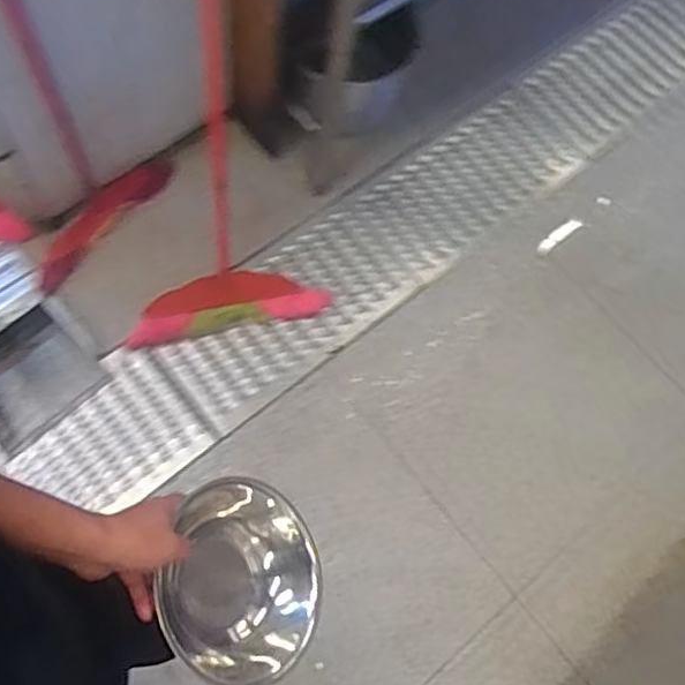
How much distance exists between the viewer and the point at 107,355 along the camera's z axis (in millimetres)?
1522

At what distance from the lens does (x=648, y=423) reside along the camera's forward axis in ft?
5.36

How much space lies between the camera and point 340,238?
1.70 meters

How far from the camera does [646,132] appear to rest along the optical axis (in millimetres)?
1963

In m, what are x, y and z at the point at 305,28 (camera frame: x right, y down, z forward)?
(-0.087, -0.728, 1.629)

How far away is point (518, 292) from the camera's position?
173.6cm

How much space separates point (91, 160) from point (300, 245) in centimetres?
50.7

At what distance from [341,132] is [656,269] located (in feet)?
2.82

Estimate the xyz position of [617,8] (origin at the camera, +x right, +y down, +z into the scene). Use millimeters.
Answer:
(795, -969, 2097)

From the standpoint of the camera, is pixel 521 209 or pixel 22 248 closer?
pixel 22 248

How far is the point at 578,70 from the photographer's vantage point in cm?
199.9

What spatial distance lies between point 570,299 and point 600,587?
647 mm

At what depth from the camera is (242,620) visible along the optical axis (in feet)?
2.38

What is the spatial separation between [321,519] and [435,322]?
1.730 feet

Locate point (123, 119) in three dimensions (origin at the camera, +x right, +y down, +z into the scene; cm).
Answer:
(-44.5, -45.4, 141.5)

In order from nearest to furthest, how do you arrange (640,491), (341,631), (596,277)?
(341,631) → (640,491) → (596,277)

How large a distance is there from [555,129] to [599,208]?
0.773 ft

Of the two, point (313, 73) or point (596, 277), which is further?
point (596, 277)

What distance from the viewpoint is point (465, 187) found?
1797 mm

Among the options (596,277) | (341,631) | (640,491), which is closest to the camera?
(341,631)

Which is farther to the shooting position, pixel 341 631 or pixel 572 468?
pixel 572 468

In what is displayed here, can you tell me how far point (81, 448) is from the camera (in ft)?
4.84

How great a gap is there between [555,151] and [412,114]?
38.9 cm
